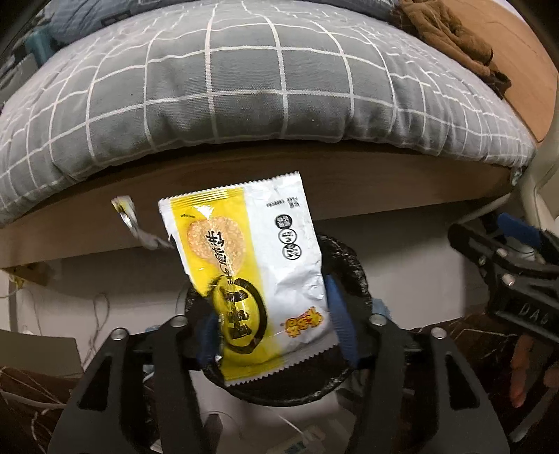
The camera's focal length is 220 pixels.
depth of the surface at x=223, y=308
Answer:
about 9.9 cm
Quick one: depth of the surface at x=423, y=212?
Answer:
about 70.9 cm
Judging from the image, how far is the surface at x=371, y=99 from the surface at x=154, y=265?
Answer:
about 61.5 cm
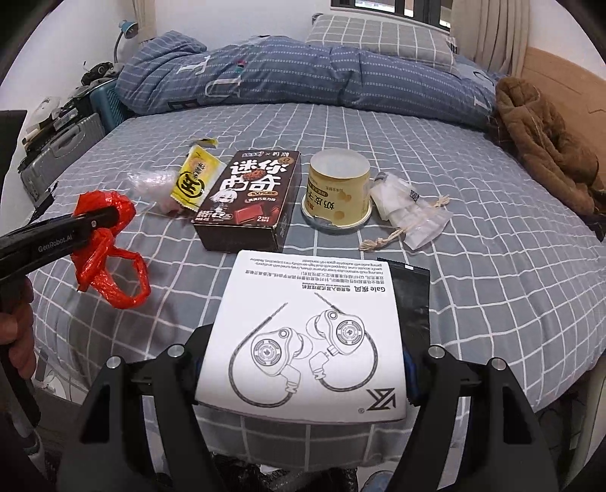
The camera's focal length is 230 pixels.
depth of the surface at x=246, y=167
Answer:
about 27.2 cm
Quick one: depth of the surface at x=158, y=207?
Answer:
about 28.9 cm
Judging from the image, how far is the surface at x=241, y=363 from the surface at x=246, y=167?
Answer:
about 25.2 cm
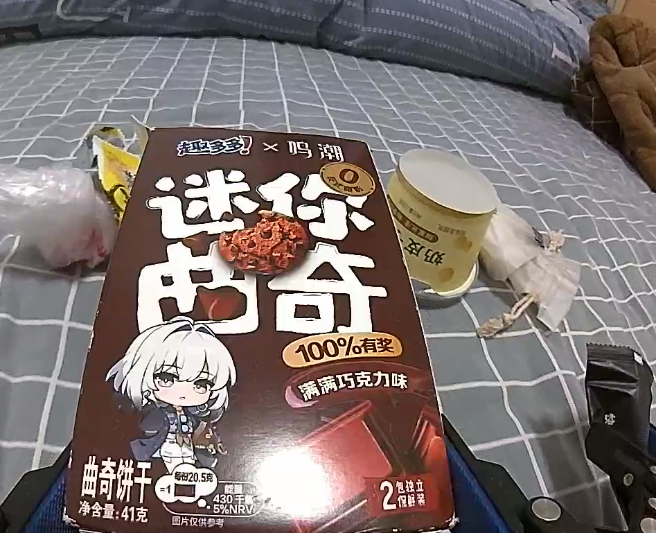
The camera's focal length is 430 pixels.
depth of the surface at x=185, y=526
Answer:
about 7.1 cm
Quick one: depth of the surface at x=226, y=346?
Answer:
about 10.1 cm
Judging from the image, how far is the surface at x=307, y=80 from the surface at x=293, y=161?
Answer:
about 46.5 cm
